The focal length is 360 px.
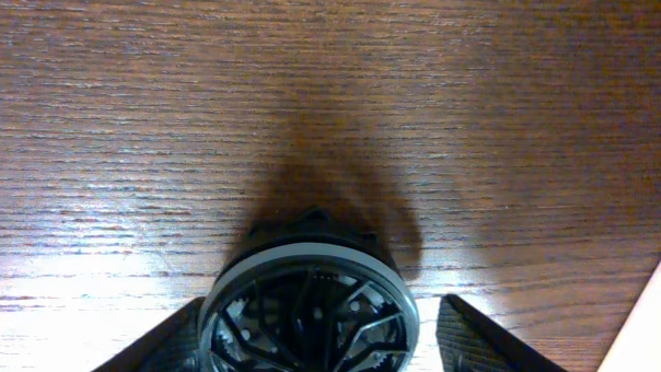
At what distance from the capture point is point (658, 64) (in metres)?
0.084

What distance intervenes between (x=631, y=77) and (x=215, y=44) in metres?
0.099

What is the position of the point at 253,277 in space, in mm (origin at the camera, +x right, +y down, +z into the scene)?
(-16, 19, 75)

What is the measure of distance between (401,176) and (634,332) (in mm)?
97

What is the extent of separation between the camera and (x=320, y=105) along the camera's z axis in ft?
0.283

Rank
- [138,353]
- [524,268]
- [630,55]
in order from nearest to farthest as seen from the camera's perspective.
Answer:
[138,353], [630,55], [524,268]

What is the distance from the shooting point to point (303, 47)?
0.082 meters

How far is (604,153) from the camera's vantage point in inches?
3.63

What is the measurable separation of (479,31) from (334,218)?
0.057m

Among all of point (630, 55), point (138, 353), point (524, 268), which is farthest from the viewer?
point (524, 268)

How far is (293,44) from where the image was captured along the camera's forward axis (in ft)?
0.266

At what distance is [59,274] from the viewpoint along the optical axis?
10.1 centimetres

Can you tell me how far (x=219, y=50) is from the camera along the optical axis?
81 millimetres

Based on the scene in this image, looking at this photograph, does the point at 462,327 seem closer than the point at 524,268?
Yes

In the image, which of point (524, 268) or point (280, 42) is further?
point (524, 268)

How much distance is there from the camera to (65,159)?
0.293 feet

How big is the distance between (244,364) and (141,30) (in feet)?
0.259

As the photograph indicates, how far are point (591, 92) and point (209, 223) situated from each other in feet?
0.338

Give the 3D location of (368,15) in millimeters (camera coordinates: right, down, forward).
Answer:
(8, -38, 79)

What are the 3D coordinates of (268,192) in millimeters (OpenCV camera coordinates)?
(-16, 2, 94)

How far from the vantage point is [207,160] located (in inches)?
3.55

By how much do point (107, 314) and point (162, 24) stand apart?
0.281ft
